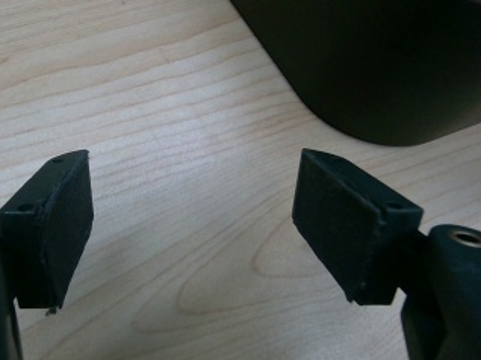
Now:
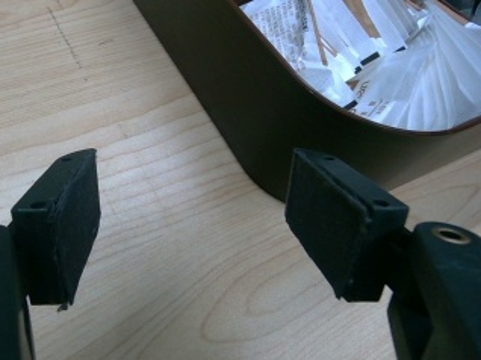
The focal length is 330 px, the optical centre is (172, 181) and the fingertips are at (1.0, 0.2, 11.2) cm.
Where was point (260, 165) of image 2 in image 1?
[319, 94]
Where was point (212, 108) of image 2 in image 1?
[263, 34]
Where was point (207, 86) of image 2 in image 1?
[258, 12]
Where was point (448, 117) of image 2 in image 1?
out of view
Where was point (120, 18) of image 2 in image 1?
out of view
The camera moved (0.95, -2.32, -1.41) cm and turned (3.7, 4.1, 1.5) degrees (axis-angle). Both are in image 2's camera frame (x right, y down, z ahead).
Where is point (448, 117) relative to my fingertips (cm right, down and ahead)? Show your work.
Match in image 1: out of view, so can't triangulate
Estimated depth ≈ 12.9 cm
Right of the camera = (x - centre x) * depth / focal length = (448 - 172) * 12.9 / 330 = 10.8 cm
Down from the camera = (y - centre y) * depth / focal length = (117 - 181) * 12.9 / 330 = -2.5 cm
From the fingertips = (right, down, depth) - fingertips = (10.8, -2.5, 12.9) - (1.0, 0.2, 11.2) = (9.8, -2.7, 1.7) cm
Between the fingers? no
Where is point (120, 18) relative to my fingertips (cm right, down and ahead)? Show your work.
Match in image 1: out of view, so can't triangulate
Estimated depth ≈ 22.1 cm
Right of the camera = (x - centre x) * depth / focal length = (120 - 172) * 22.1 / 330 = -3.5 cm
Down from the camera = (y - centre y) * depth / focal length = (18 - 181) * 22.1 / 330 = -10.9 cm
From the fingertips = (right, down, depth) - fingertips = (-3.5, -10.9, 22.1) - (1.0, 0.2, 11.2) = (-4.5, -11.1, 10.9) cm
Between the fingers? no
